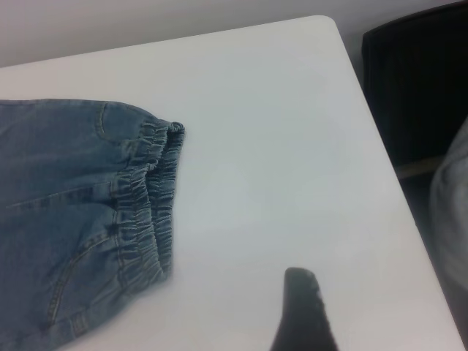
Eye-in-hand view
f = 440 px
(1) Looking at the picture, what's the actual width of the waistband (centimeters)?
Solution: The span of the waistband from edge to edge is 7.1 centimeters.
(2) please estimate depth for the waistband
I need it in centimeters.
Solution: The range from the camera to the waistband is 52.2 centimeters.
